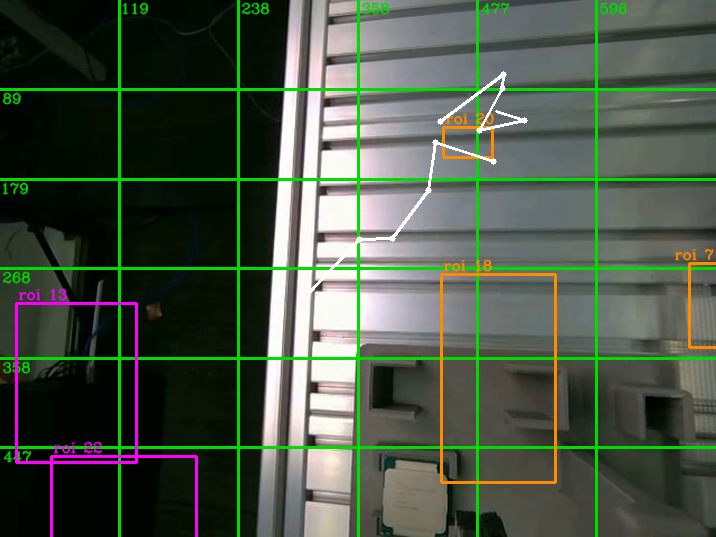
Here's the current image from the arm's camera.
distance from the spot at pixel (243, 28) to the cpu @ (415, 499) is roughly 151.0 cm
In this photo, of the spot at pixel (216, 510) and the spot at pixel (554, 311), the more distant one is the spot at pixel (216, 510).
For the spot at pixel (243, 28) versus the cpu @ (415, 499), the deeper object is the spot at pixel (243, 28).
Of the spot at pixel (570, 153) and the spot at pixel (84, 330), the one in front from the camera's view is the spot at pixel (570, 153).
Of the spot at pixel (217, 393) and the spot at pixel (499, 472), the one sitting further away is the spot at pixel (217, 393).
